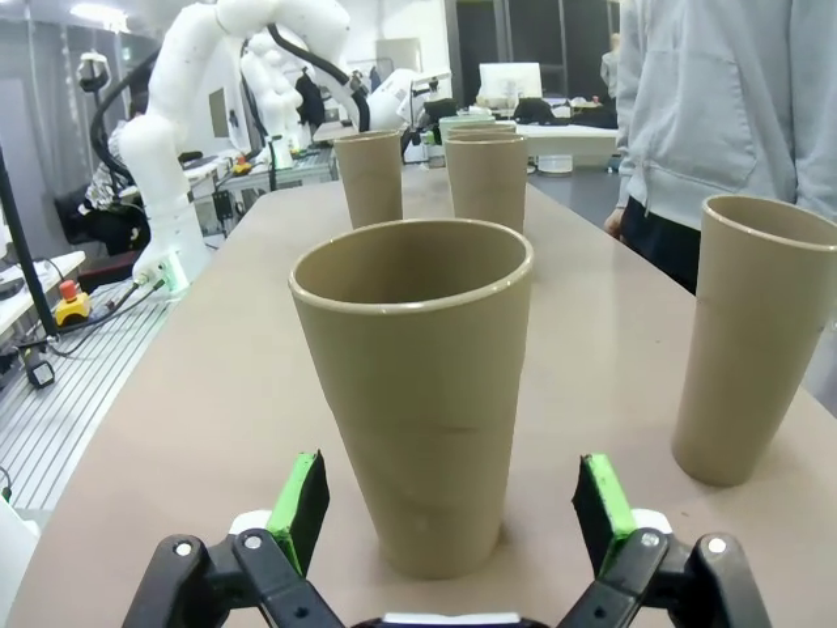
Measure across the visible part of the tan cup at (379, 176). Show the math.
Actual size ≈ 7.6 cm
Edges: (343, 184), (400, 172)
Apparent size = √((400 − 343)² + (184 − 172)²) = 58 px
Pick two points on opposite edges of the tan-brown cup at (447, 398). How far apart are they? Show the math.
Actual size ≈ 7.3 cm
Edges: (323, 388), (516, 405)
Apparent size = √((516 − 323)² + (405 − 388)²) = 194 px
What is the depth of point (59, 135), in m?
3.182
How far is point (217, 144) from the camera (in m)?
3.089
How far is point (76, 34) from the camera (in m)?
3.140
